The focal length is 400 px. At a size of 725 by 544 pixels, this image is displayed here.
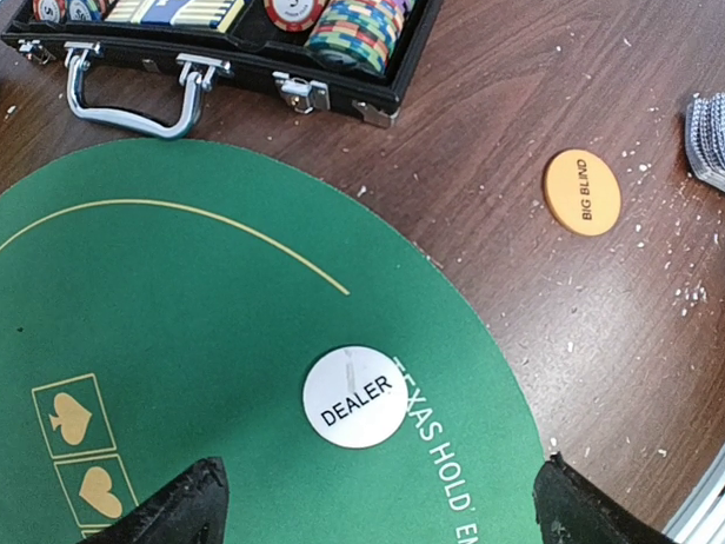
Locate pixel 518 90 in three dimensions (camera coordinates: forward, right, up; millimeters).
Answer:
(197, 88, 104)

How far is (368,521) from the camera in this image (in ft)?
0.551

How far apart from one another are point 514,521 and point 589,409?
7.1cm

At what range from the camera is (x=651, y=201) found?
191 mm

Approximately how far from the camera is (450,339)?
7.04 inches

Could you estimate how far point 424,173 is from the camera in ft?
0.625

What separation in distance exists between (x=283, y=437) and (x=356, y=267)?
8.7 cm

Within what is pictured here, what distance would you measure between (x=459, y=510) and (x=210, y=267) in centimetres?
17.2

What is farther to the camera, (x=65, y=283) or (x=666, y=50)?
(x=666, y=50)

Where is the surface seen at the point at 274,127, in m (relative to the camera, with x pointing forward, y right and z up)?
(0.193, -0.046, 0.075)

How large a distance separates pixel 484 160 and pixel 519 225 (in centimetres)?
3.8

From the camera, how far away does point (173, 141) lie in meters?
0.189

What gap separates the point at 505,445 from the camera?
0.566 feet

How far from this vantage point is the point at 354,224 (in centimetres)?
18.4

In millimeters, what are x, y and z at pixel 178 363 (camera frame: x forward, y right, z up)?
(176, -90, -44)

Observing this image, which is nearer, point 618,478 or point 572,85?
point 618,478

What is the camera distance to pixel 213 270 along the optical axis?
0.181m

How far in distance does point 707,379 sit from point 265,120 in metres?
0.308

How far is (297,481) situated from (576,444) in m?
0.145

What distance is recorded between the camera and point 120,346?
177mm
